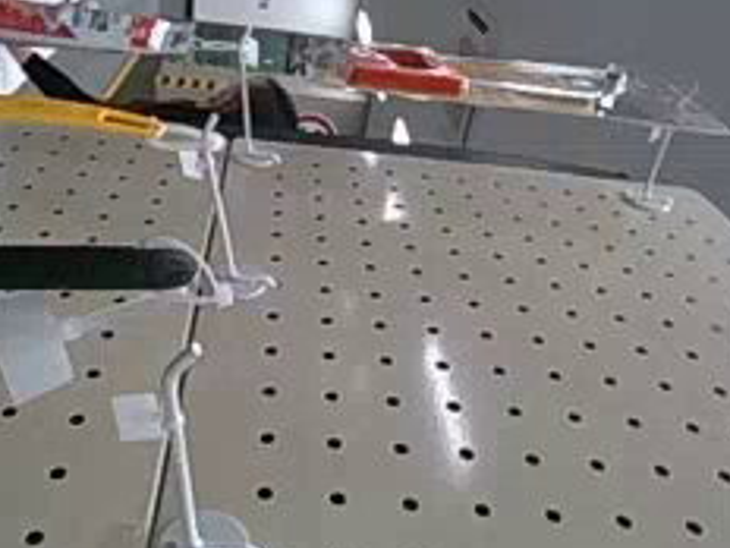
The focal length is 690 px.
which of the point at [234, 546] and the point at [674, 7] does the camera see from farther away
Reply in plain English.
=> Of the point at [234, 546] and the point at [674, 7], the one sitting further away is the point at [674, 7].
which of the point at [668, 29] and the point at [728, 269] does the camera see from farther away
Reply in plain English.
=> Of the point at [668, 29] and the point at [728, 269], the one sitting further away is the point at [668, 29].
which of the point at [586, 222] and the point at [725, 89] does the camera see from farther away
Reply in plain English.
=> Of the point at [586, 222] and the point at [725, 89], the one sitting further away is the point at [725, 89].
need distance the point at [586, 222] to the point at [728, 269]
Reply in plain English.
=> In the real scene, the point at [586, 222] and the point at [728, 269] are separated by 3.7 inches, point to point.
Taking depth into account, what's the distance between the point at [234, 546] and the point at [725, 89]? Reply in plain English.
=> The distance from the point at [234, 546] to the point at [725, 89] is 97.8 inches.
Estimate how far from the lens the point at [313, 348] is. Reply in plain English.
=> The point at [313, 348] lies at roughly 13.7 inches from the camera.
